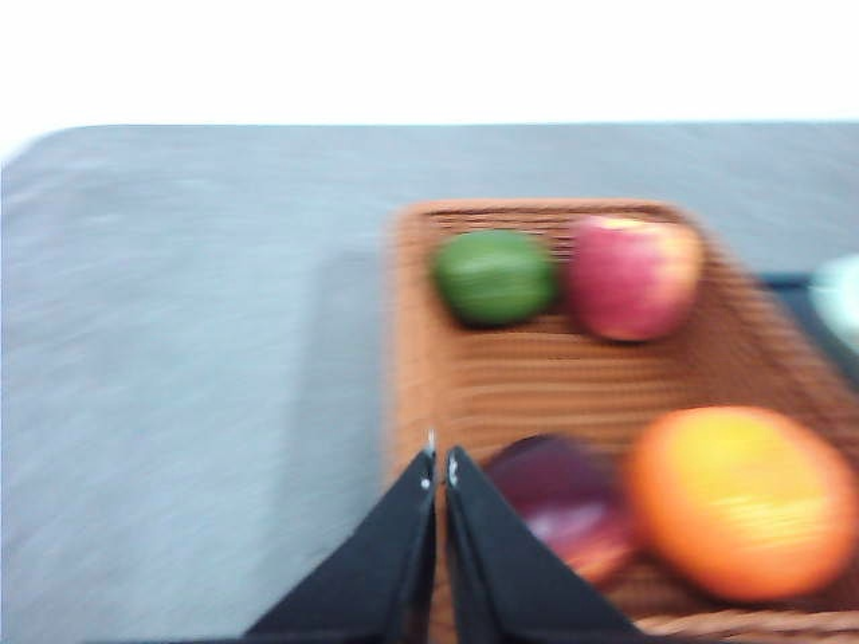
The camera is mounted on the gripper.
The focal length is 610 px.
To stop the round red-yellow apple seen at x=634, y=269 from being pushed sideways into the green fruit seen at x=493, y=275, which side of the round red-yellow apple should a stopper go on, left or right, as the camera sees it? left
Which fits the blank to make this true, closer to or farther from: 'the round red-yellow apple is ___ the camera than the round orange fruit seen at x=744, y=499'? farther from
Cropping in from just one edge, from which edge, top or bottom, would the round red-yellow apple survive longer than the round orange fruit seen at x=744, y=499? bottom
If the robot kept only the left half of the image, would the round red-yellow apple still be visible? no
If the photo were rotated 90 degrees clockwise, which would be further right: the round red-yellow apple or the round orange fruit seen at x=744, y=499? the round red-yellow apple
